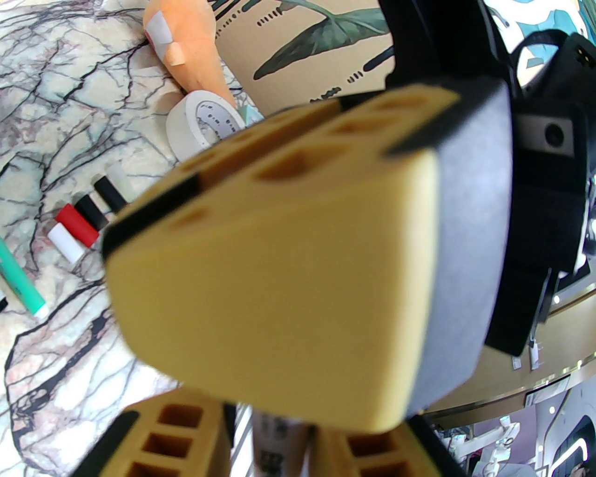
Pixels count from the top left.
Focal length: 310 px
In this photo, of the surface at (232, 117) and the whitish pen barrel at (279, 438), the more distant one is the surface at (232, 117).
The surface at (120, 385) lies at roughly 8 inches from the camera.
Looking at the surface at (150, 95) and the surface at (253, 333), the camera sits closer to the surface at (253, 333).
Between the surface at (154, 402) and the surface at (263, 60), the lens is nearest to the surface at (154, 402).
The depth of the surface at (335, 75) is 20 inches.
